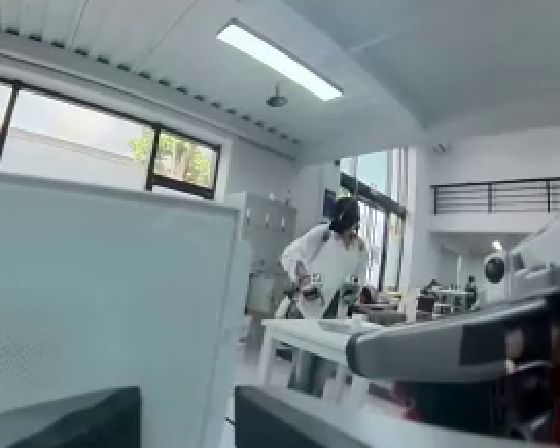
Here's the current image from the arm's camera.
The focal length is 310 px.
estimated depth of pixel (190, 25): 87 in
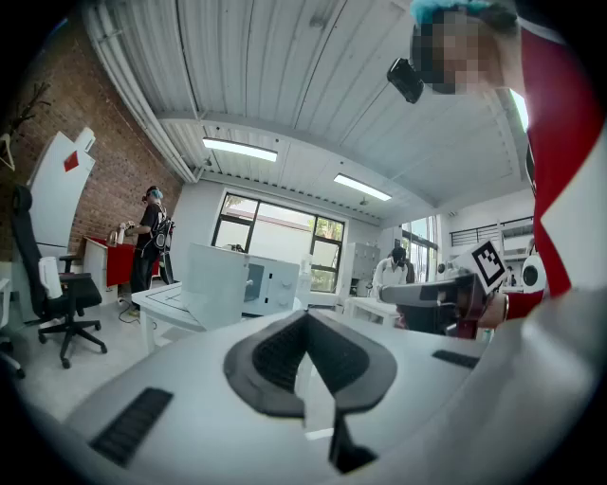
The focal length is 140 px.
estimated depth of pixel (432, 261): 218 in
